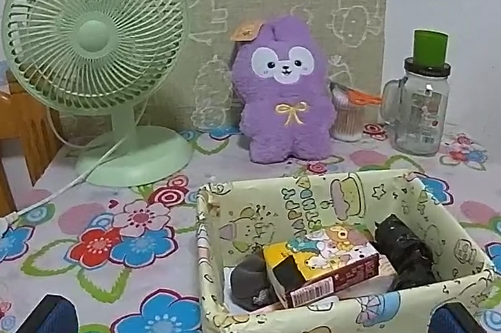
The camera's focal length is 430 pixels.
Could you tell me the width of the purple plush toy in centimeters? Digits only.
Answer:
12.7
